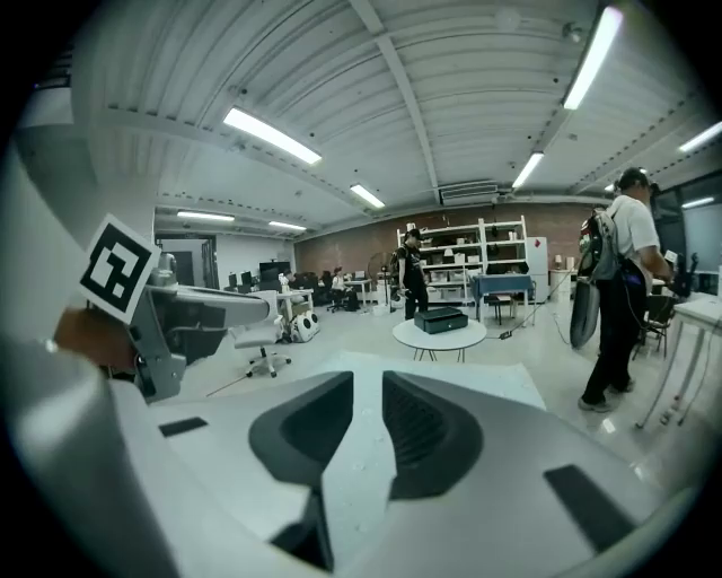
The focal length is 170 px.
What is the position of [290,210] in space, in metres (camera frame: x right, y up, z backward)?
(-2.117, 2.087, -4.206)

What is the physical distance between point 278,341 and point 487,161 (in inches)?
193.98

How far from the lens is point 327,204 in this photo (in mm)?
4204

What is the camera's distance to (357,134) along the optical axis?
185.9 centimetres

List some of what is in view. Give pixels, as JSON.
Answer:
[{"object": "cloth", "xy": [463, 382]}]

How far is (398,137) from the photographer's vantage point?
6.351 feet

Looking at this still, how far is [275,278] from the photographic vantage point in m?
2.896

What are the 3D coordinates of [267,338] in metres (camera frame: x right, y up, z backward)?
(-1.060, -0.546, -1.618)

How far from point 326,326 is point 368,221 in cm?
342.4

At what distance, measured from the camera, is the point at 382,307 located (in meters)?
3.780

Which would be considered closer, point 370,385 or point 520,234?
point 370,385

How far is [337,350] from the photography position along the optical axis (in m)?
2.254

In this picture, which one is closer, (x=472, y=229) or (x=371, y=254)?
(x=472, y=229)

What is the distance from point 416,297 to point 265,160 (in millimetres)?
3019

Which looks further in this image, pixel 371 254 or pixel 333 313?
pixel 371 254

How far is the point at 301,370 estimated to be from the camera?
175.0 cm

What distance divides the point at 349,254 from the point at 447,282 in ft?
10.382

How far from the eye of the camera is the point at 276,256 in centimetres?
581.9
